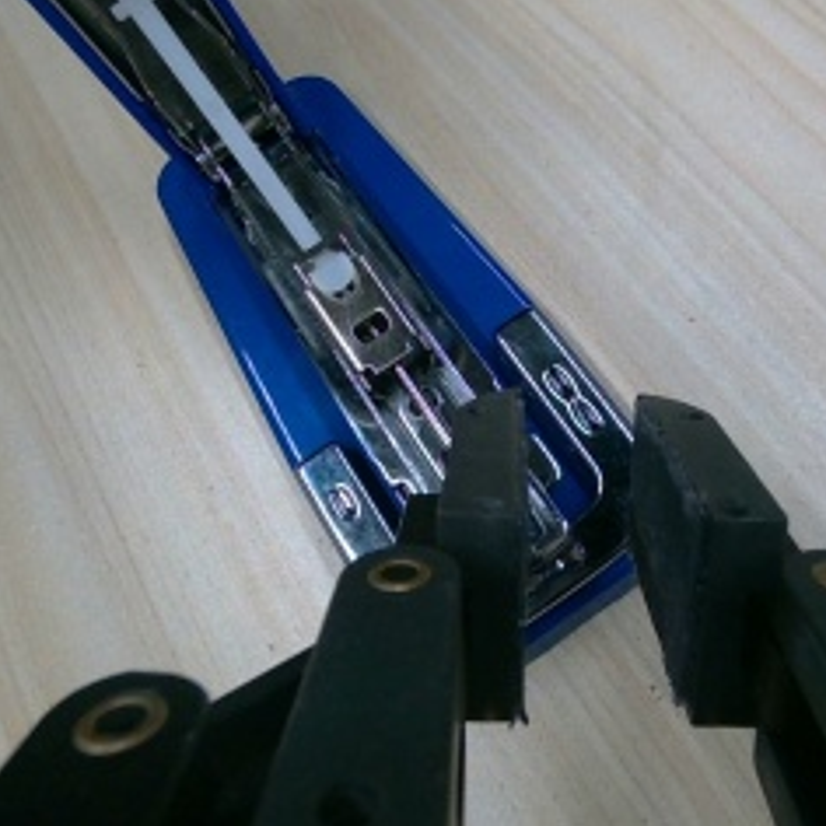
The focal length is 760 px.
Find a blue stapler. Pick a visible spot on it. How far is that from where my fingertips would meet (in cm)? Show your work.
Where the fingertips would meet: at (573, 457), depth ≈ 11.2 cm
Blue stapler: at (383, 323), depth ≈ 14.4 cm
Forward = object depth - fingertip depth = 14.4 - 11.2 = 3.2 cm
Right of the fingertips ≈ -3.3 cm
Down from the fingertips ≈ -2.3 cm
Straight-line distance = √(forward² + right² + down²) = √(3.2² + (-3.3)² + (-2.3)²) = 5.1 cm
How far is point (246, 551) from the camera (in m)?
0.151
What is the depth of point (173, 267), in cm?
17.5
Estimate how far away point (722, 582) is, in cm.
7.5
